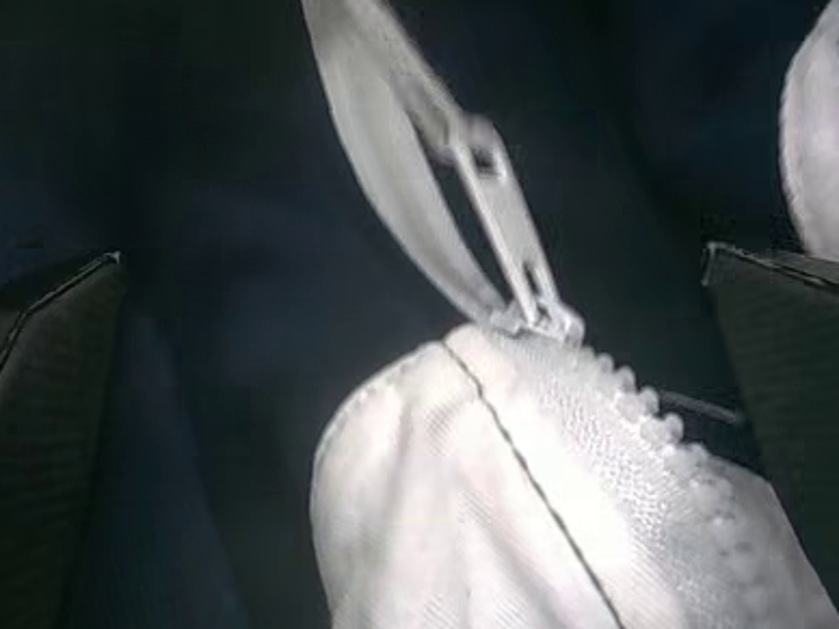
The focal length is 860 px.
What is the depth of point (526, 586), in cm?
7.9
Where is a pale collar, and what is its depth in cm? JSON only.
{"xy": [494, 560], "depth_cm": 8.1}
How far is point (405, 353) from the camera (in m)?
0.10
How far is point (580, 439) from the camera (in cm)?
8.5
